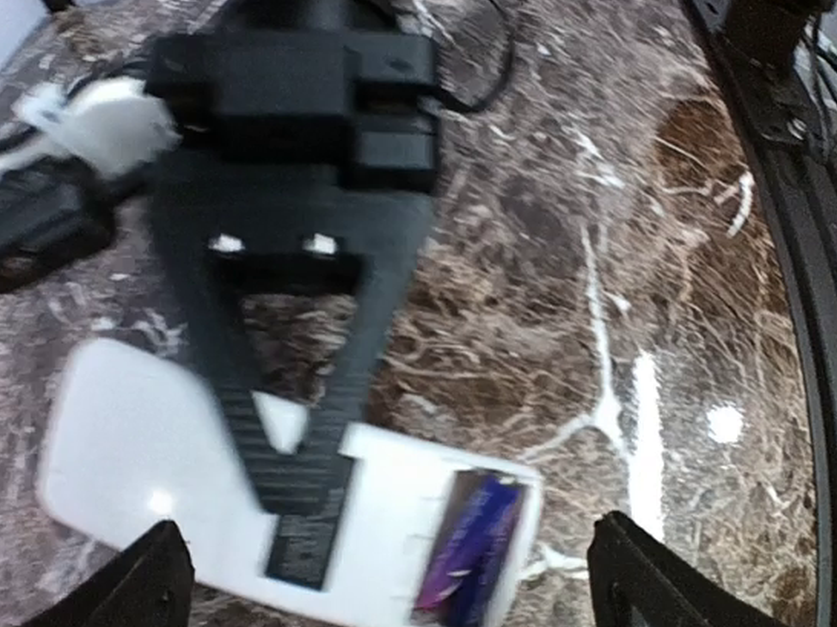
Prompt: How far to the left or right of where the gripper is pointing is the black printed label? Reply in plain English.
Response: Estimate: 0.022 metres left.

Prompt: How far is the black printed label beyond where the jaws currently end, along the gripper axis? Reply in plain English.
Response: Estimated 0.013 metres.

Prompt: how much up/down does the arm need to go, in the end effector's frame, to face the black printed label straight on
Reply in plain English.
Response: You need 0.024 metres down.

